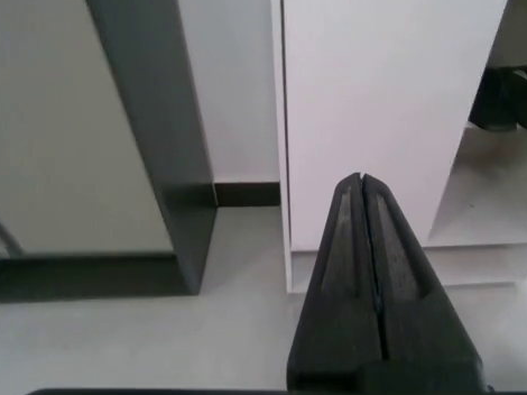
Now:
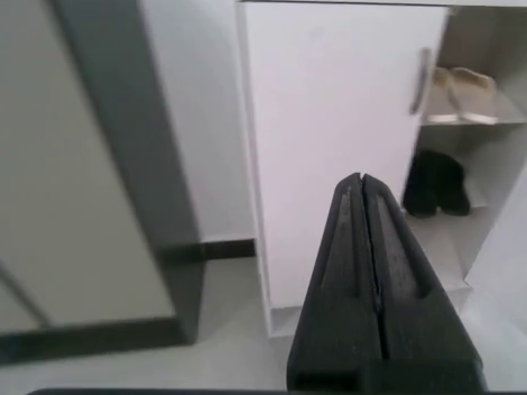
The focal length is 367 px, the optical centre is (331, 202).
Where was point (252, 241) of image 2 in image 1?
[277, 186]
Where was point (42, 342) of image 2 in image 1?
[17, 280]
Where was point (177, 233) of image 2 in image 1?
[181, 151]
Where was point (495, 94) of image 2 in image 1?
out of view
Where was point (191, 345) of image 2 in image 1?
[194, 296]
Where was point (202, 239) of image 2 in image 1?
[215, 179]
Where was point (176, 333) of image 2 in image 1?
[177, 281]
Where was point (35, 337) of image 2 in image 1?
[9, 272]
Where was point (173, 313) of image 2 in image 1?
[172, 250]
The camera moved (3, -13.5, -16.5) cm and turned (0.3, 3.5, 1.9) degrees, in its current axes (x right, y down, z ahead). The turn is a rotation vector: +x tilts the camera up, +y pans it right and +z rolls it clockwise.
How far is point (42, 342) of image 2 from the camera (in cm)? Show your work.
Match in image 1: (17, 280)
Lens distortion: small
Without the rotation = (17, 280) rotated by (-0.3, -3.5, -1.9) degrees = (-21, 298)
Shift in x = -21 - 42 = -63 px
Pixels from centre = -21 - 331 = -352 px
Depth = (focal length × move right - pixels from centre × move ahead) / shift = (367 × 3 - (-352) × (-16.5)) / (-63) = (1101 - 5808) / (-63) = -4707 / (-63) = 74.7 cm
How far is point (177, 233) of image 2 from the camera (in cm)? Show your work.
Match in image 1: (181, 151)
Lens distortion: small
Without the rotation = (181, 151) rotated by (-0.3, -3.5, -1.9) degrees = (153, 157)
Shift in y = 157 - 233 = -76 px
Pixels from centre = 157 - 202 = -45 px
Depth = (focal length × move down - pixels from centre × move ahead) / shift = (367 × (-13.5) - (-45) × (-16.5)) / (-76) = (-4954.5 - 742.5) / (-76) = -5697 / (-76) = 75.0 cm
